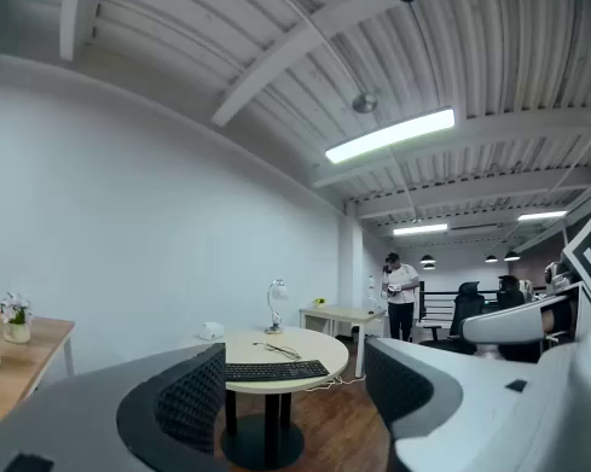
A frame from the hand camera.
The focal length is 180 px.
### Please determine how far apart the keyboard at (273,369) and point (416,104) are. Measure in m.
2.62

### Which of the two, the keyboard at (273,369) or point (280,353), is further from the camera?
point (280,353)

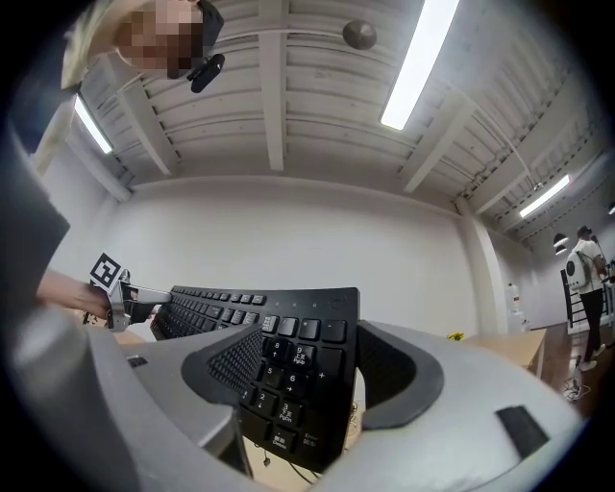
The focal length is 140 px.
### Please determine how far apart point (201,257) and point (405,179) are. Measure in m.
2.54

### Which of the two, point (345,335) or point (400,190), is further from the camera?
point (400,190)

